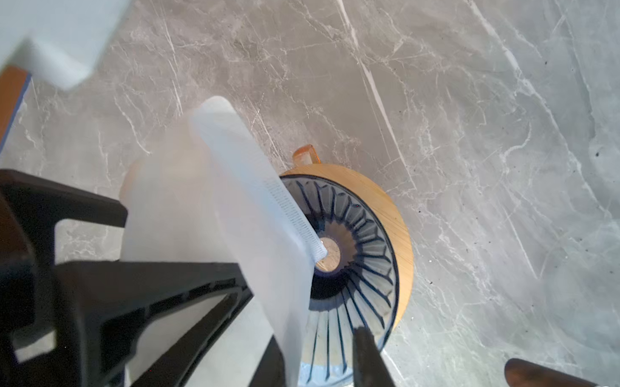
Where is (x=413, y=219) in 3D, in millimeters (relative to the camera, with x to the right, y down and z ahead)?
(100, 23, 271)

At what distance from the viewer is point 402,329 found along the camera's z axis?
270 mm

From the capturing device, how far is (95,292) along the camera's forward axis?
0.230 feet

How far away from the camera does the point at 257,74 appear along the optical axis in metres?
0.314

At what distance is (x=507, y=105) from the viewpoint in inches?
10.04

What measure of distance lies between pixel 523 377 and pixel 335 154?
22.4cm

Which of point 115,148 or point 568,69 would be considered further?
point 115,148

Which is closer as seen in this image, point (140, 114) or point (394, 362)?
point (394, 362)

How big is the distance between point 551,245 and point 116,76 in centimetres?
49.6

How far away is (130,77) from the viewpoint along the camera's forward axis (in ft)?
1.155

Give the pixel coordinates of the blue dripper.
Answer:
[352, 285]

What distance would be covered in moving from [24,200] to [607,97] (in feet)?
1.307

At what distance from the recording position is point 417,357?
26.6cm

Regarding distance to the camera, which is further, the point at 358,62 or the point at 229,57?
the point at 229,57

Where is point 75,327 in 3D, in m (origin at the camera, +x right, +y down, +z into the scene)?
(-0.051, 0.027, 0.067)

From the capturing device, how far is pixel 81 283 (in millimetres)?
71

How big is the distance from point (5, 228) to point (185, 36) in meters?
0.322

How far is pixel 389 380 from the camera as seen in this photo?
0.072 m
